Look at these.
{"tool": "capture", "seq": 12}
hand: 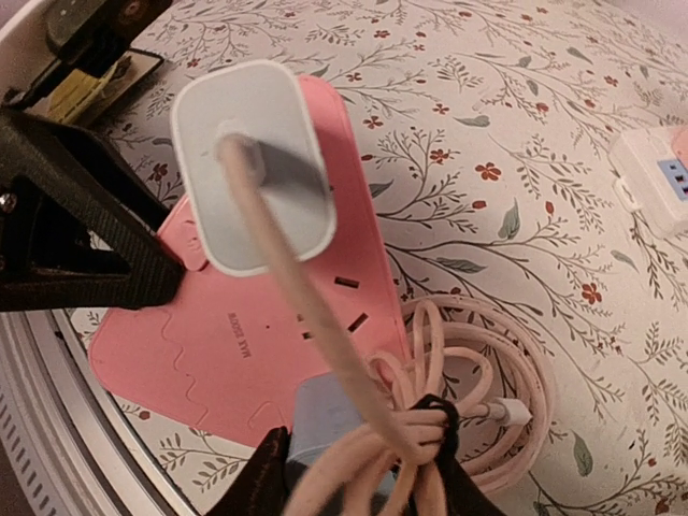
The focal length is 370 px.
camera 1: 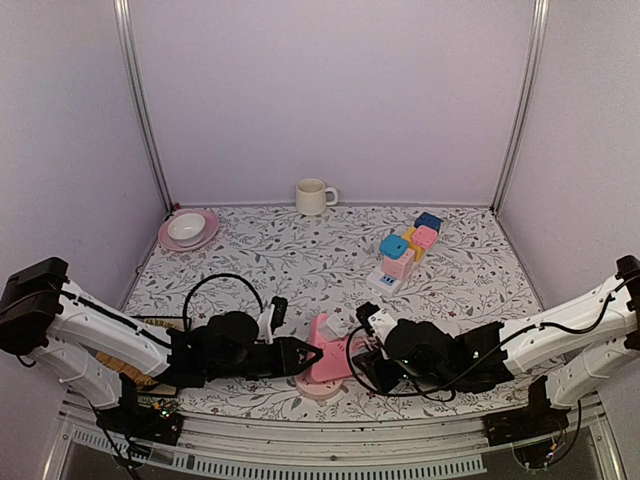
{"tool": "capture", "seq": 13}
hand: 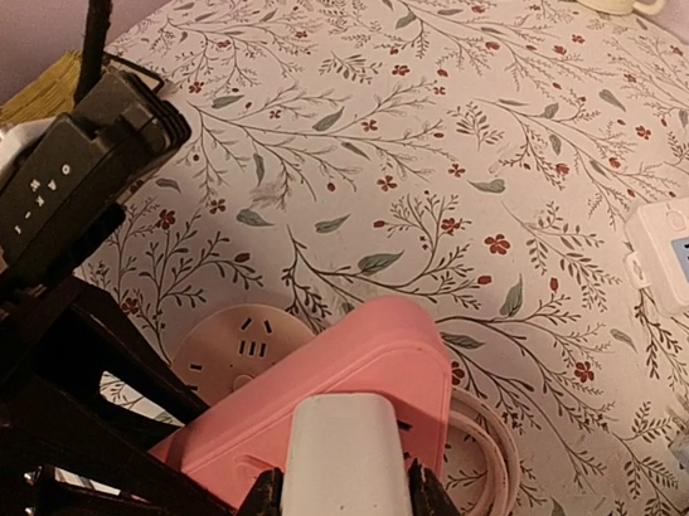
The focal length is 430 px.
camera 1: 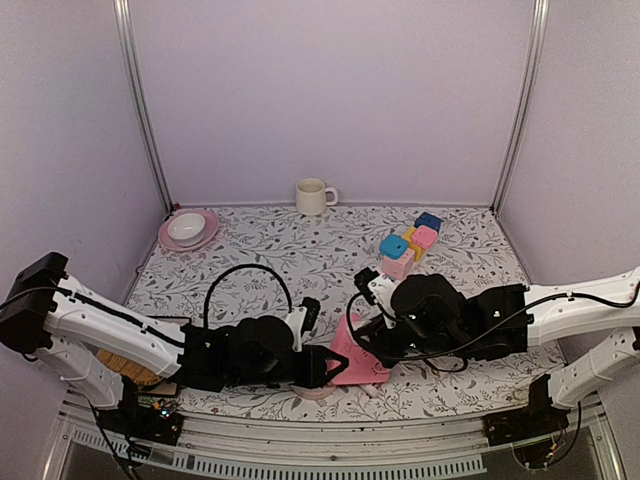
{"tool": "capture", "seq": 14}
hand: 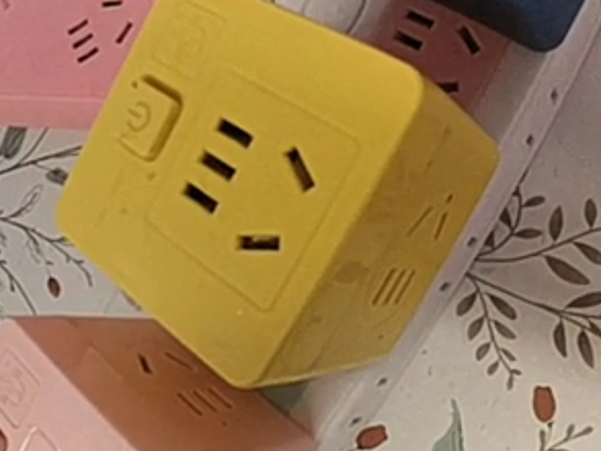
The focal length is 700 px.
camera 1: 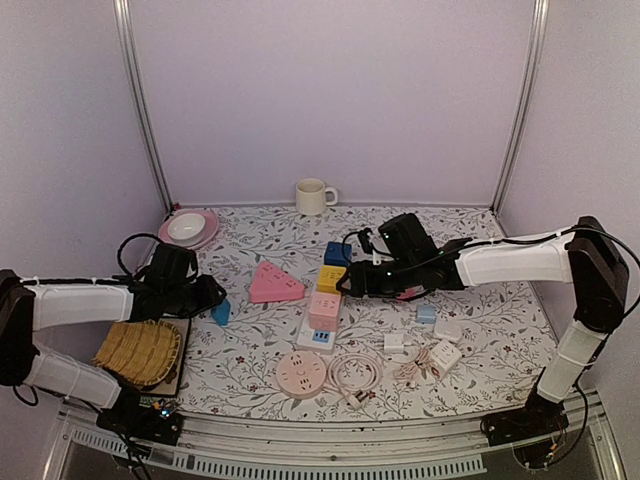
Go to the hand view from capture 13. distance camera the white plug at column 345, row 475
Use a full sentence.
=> As far as I can tell, the white plug at column 345, row 475 is 75 mm from the camera.
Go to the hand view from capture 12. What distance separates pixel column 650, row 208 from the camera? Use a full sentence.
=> In camera coordinates, pixel column 650, row 208 has a depth of 187 mm.
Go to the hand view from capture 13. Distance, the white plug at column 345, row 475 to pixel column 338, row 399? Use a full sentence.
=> Pixel column 338, row 399 lies at a distance from the white plug at column 345, row 475 of about 26 mm.
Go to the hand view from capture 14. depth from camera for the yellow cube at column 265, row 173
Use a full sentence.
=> The camera is separated from the yellow cube at column 265, row 173 by 113 mm.
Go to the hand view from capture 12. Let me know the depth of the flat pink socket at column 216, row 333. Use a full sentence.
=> The flat pink socket at column 216, row 333 sits 110 mm from the camera.
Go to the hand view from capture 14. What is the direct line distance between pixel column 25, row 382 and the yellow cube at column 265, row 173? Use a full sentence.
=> The vector from pixel column 25, row 382 to the yellow cube at column 265, row 173 has a length of 68 mm.
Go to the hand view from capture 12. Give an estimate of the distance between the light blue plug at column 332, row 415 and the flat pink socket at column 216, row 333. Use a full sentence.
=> The Euclidean distance from the light blue plug at column 332, row 415 to the flat pink socket at column 216, row 333 measures 47 mm.
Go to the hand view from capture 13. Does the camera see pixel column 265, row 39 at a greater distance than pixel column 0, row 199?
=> yes
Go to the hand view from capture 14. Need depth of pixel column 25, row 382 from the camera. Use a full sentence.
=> The z-distance from the camera to pixel column 25, row 382 is 134 mm.
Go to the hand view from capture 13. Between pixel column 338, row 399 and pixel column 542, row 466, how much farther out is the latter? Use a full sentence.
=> The extra depth of pixel column 542, row 466 over pixel column 338, row 399 is 115 mm.
